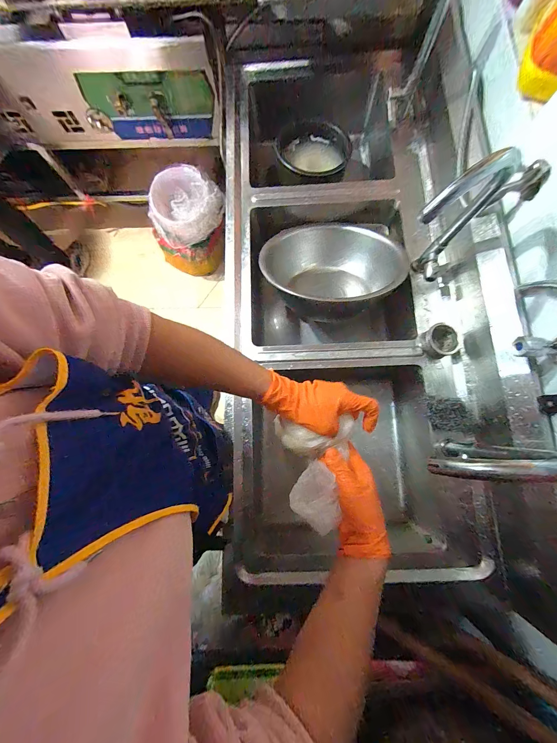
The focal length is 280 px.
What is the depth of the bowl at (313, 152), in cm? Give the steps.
Opposite edges: (274, 148), (352, 148)
Real size: about 24.5 cm
Size in the image = 352 - 274 = 78 px
Depth = focal length * real size / size in the image = 280 * 24.5 / 78 = 87.9 cm
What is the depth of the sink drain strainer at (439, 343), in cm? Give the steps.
Opposite edges: (419, 341), (458, 341)
Real size: about 9.2 cm
Size in the image = 458 - 419 = 39 px
Depth = focal length * real size / size in the image = 280 * 9.2 / 39 = 66.1 cm
